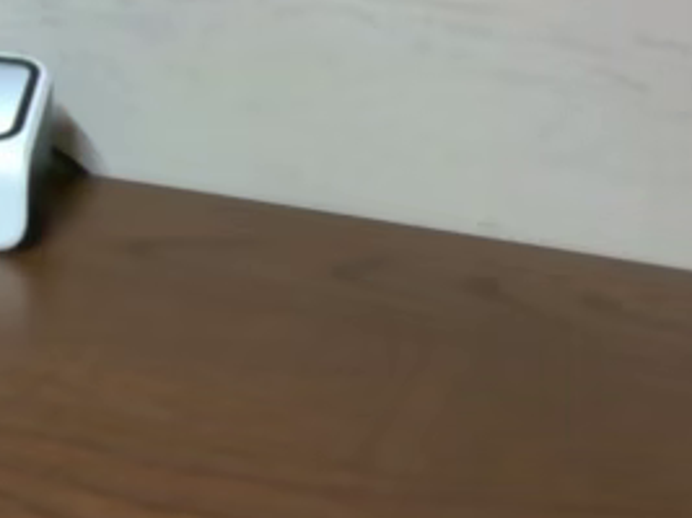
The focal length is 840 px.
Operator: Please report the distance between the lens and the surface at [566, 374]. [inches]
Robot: Maybe 18.4 inches.
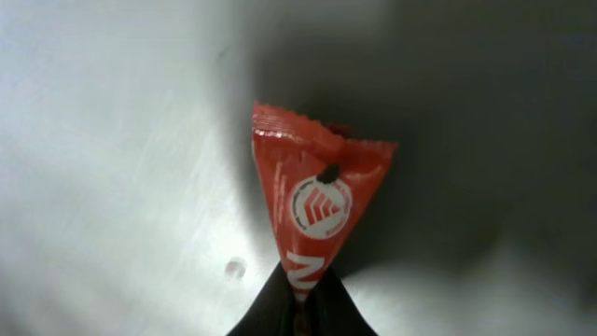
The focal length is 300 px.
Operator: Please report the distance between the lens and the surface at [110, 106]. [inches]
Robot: Maybe 3.6 inches.
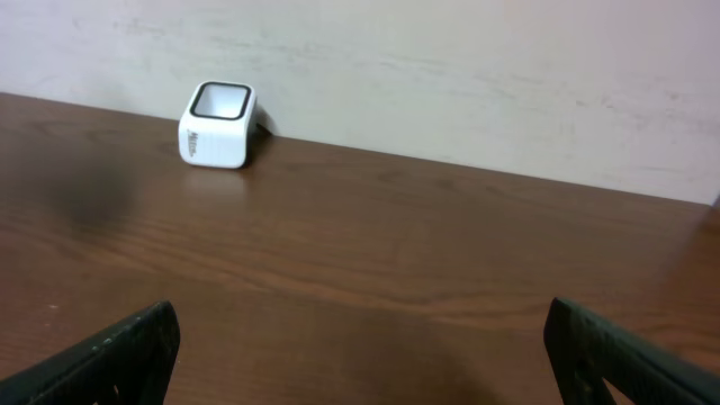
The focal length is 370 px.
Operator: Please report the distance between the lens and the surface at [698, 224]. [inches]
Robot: Maybe 21.1 inches.
